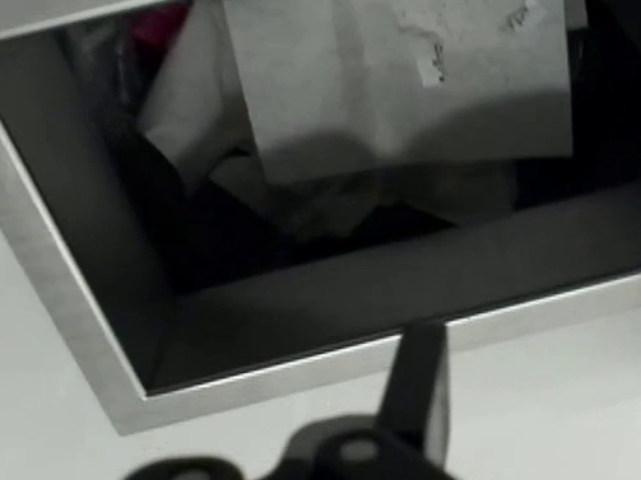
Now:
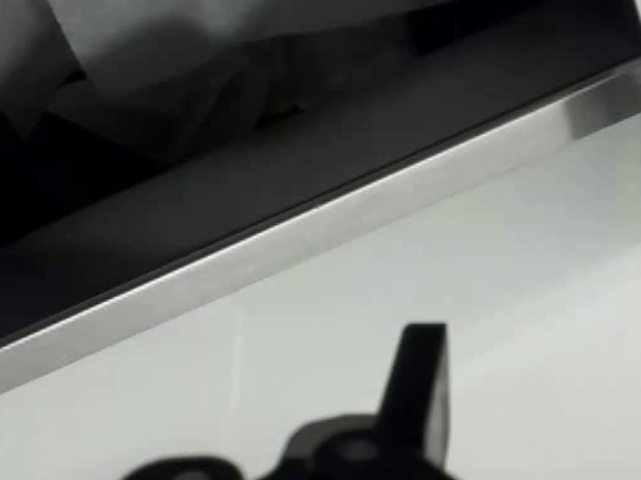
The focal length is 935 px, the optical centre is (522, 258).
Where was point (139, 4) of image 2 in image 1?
[318, 115]
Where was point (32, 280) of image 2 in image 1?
[218, 332]
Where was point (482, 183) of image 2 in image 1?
[592, 319]
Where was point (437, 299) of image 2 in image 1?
[536, 399]
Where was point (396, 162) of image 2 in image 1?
[533, 293]
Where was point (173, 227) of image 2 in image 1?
[341, 310]
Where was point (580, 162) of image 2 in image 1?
out of view
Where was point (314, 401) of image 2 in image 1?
hidden
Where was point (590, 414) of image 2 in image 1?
out of view
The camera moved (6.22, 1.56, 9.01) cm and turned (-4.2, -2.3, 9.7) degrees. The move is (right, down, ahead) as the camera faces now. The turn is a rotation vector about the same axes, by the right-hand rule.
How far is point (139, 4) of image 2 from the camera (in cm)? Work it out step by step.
In image 1: (318, 115)
Lens distortion: small
Corrected for the turn = (318, 115) rotated by (4.2, 2.3, -9.7) degrees = (328, 79)
Parallax in x = 328 - 139 = 189 px
Pixels from centre = 328 - 522 = -194 px
Depth = (focal length · move right - pixels from centre · move ahead) / parallax = (935 · 6.22 - (-194) · 9.01) / 189 = (5815.7 - (-1747.94)) / 189 = 7563.64 / 189 = 40.0 cm
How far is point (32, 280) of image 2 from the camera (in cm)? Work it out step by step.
In image 1: (218, 332)
Lens distortion: small
Corrected for the turn = (218, 332) rotated by (4.2, 2.3, -9.7) degrees = (271, 309)
Parallax in x = 271 - 32 = 239 px
Pixels from centre = 271 - 522 = -251 px
Depth = (focal length · move right - pixels from centre · move ahead) / parallax = (935 · 6.22 - (-251) · 9.01) / 239 = (5815.7 - (-2261.51)) / 239 = 8077.21 / 239 = 33.8 cm
